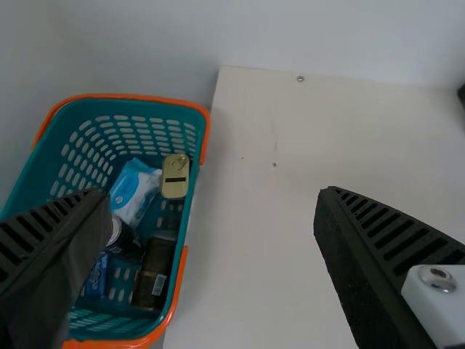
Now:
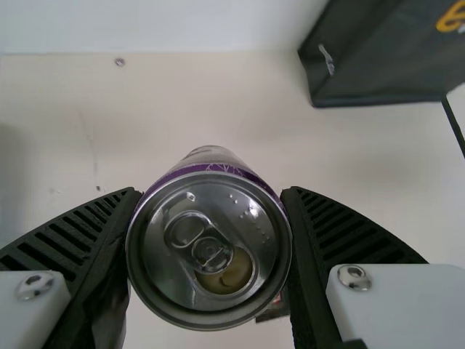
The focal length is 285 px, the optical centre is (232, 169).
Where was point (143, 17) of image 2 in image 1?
[333, 47]
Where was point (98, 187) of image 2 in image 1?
[274, 163]
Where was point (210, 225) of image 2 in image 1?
out of view
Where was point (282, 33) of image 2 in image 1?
[446, 72]
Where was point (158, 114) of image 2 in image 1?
[327, 120]
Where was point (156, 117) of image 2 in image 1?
[325, 122]
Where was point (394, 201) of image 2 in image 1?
out of view
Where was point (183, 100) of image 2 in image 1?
[348, 114]
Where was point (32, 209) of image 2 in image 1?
[227, 168]
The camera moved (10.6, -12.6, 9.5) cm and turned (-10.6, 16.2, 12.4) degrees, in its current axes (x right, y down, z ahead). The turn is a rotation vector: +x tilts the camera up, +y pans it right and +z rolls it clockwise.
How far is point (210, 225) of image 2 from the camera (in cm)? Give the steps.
In image 1: out of view, so can't triangulate
Depth ≈ 9.4 cm
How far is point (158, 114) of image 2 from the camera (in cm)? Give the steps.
In image 1: (327, 120)
Lens distortion: small
Corrected for the turn = (327, 120) rotated by (10.6, -16.2, -12.4) degrees = (228, 56)
Parallax in x = 228 - 158 = 70 px
Pixels from centre = 228 - 232 = -4 px
Depth = (focal length * move right - pixels from centre * move ahead) / parallax = (285 * 10.6 - (-4) * 9.5) / 70 = (3021 - (-38)) / 70 = 3059 / 70 = 43.7 cm
